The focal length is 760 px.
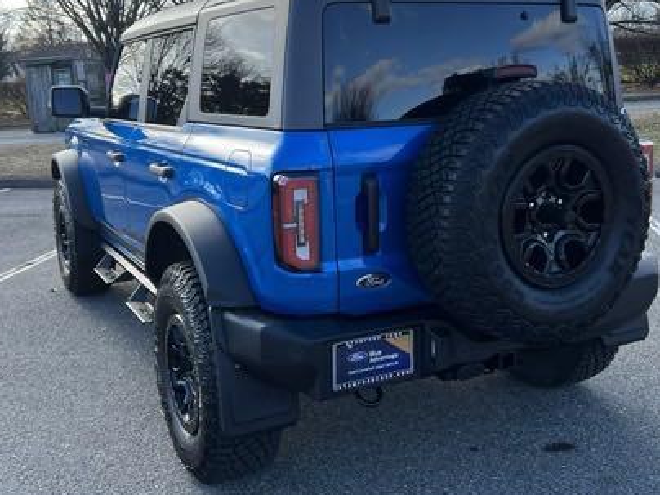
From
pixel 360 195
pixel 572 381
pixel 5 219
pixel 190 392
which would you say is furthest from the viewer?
pixel 5 219

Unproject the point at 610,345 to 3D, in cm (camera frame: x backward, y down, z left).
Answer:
(-326, 42, -120)

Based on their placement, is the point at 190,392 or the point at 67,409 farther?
the point at 67,409

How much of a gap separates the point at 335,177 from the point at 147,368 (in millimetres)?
2175

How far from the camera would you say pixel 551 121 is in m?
2.50

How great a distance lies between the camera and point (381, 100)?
275 centimetres

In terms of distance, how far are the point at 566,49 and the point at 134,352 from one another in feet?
9.61

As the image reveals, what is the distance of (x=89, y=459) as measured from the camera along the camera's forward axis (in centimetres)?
331

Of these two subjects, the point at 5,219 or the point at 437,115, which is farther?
the point at 5,219

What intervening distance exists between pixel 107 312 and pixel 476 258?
3.47 meters

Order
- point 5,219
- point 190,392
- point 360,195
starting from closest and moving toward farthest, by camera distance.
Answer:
point 360,195 < point 190,392 < point 5,219

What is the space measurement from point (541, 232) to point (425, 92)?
0.68 meters

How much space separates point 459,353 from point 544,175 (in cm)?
72

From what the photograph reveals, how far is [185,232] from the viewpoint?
290 centimetres

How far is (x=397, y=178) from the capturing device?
2.67 metres

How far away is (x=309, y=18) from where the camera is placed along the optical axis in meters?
2.63

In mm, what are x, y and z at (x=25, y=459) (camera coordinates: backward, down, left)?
(-3335, 908, 1308)

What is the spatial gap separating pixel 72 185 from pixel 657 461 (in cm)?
398

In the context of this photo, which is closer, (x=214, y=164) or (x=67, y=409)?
(x=214, y=164)

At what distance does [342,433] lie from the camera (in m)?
3.45

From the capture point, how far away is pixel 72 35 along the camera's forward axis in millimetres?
24720

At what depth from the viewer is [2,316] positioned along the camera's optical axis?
533 centimetres

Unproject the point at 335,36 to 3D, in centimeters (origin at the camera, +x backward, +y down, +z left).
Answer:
(-268, -76, -2)
